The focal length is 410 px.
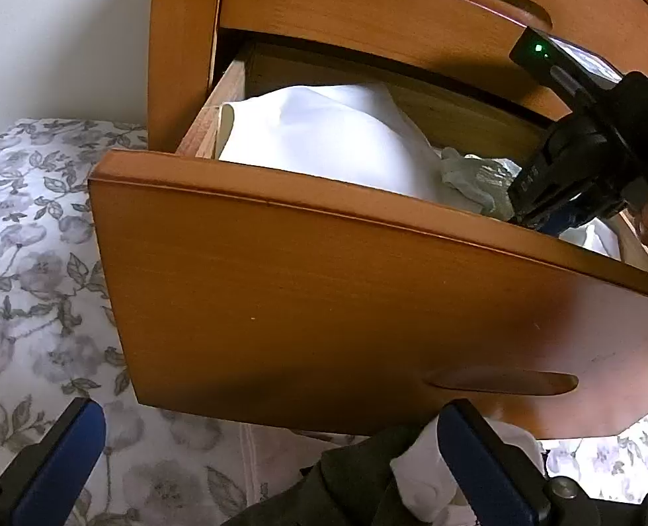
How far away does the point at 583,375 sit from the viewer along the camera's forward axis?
0.598 ft

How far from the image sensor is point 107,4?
52.6 centimetres

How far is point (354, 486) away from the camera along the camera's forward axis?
219 millimetres

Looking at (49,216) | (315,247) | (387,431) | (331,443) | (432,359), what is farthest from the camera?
(49,216)

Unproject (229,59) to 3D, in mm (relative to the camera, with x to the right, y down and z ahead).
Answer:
(-72, -169, 297)

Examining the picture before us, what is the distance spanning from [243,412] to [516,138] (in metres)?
0.408

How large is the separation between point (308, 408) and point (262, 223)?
117mm

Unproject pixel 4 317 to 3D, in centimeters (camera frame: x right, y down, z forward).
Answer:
(-32.6, 5.3, 32.1)

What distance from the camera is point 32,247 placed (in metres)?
0.395

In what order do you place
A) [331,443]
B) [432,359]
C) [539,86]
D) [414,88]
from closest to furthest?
[432,359] → [539,86] → [331,443] → [414,88]

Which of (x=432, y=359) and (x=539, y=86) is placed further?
(x=539, y=86)

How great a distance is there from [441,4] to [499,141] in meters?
0.222

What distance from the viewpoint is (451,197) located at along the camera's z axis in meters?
0.283

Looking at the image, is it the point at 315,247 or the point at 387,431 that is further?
the point at 387,431

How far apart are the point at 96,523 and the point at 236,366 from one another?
20.9 cm

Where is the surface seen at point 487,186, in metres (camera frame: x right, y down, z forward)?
(0.124, -0.058, 0.286)

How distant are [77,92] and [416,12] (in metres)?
0.678

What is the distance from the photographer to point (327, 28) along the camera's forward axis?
0.248 m

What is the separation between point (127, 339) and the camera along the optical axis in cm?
15.5

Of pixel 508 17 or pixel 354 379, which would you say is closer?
pixel 354 379

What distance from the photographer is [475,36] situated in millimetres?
248

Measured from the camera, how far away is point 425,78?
0.378 metres
